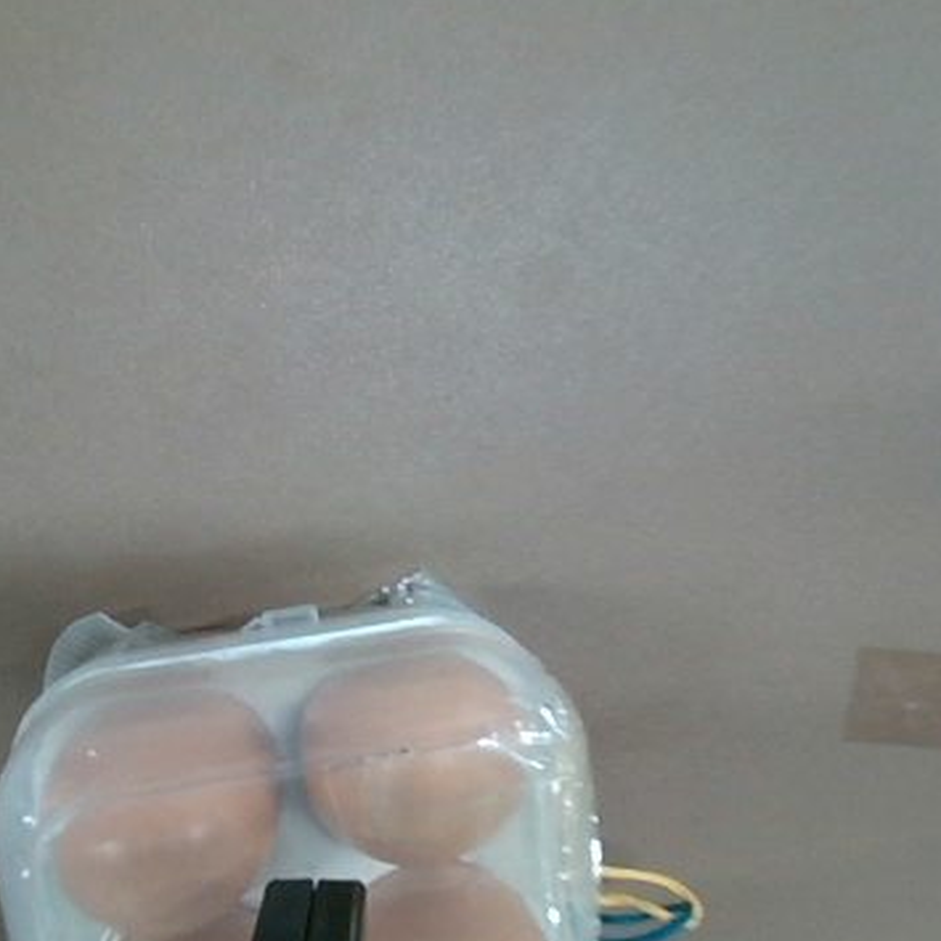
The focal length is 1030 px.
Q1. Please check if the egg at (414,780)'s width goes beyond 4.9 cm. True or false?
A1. False

